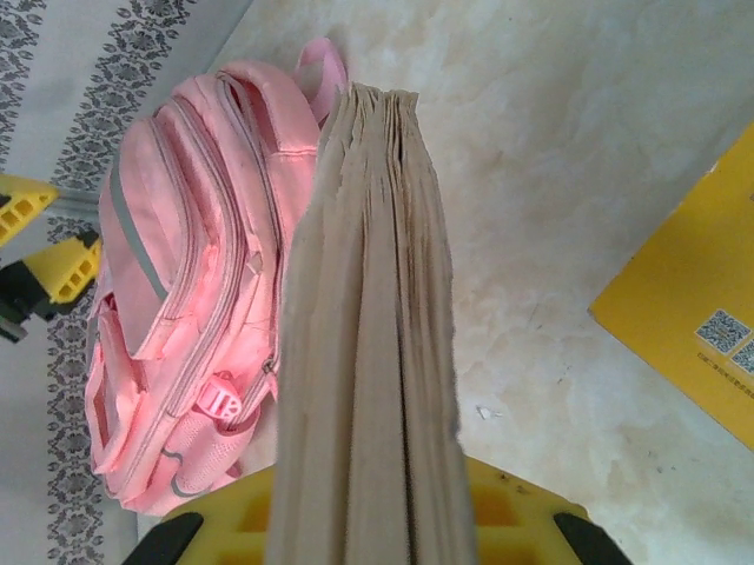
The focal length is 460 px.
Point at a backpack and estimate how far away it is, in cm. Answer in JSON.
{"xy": [207, 187], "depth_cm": 36.2}
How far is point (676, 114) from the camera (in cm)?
21.6
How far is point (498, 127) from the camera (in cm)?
28.6
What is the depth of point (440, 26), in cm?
32.6
